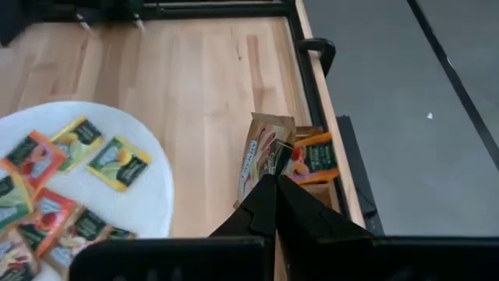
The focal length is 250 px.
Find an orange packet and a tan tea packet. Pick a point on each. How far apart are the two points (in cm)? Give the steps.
Orange packet: pixel (313, 165), depth ≈ 35.3 cm
Tan tea packet: pixel (263, 144), depth ≈ 14.0 cm
Offset in the image plane ≈ 8.5 cm
Depth offset = 35.3 - 14.0 = 21.3 cm
Distance = √(offset in the image plane² + depth offset²) = √(8.5² + 21.3²) = 22.9 cm
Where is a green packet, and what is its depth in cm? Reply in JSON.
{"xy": [16, 207], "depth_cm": 34.7}
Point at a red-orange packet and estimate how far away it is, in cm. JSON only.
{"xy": [35, 158], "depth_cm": 37.9}
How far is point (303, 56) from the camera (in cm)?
49.7
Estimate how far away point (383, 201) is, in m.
1.211
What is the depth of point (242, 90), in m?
0.463
